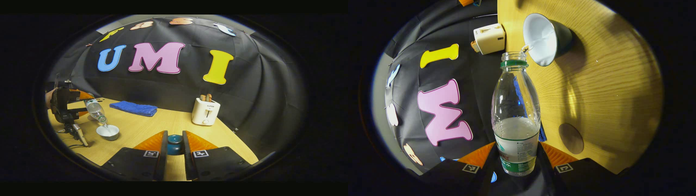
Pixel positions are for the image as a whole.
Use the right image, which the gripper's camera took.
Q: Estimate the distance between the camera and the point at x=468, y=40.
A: About 512 millimeters.
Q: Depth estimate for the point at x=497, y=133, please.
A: About 98 millimeters.
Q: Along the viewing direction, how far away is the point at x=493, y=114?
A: About 100 millimeters.
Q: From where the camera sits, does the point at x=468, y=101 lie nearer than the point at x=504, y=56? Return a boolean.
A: False
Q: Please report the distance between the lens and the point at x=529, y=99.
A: About 97 millimeters.
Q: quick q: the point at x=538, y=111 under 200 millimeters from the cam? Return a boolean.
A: True
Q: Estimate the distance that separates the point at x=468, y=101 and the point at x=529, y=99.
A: About 450 millimeters.
